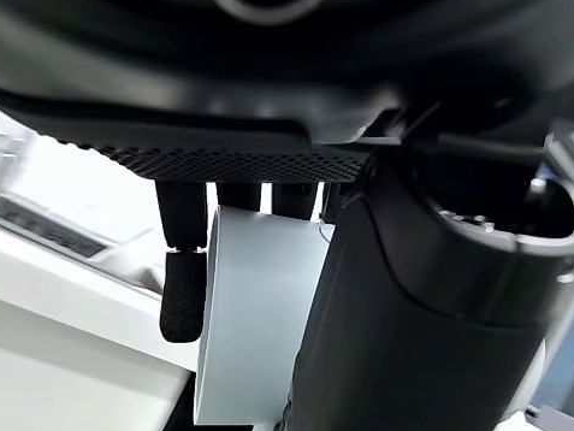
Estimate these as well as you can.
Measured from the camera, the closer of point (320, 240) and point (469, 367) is point (469, 367).
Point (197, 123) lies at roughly 6.3 centimetres from the camera.
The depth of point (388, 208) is 6.9 centimetres.
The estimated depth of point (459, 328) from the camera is 6.5 centimetres.
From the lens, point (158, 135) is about 6.7 centimetres away.
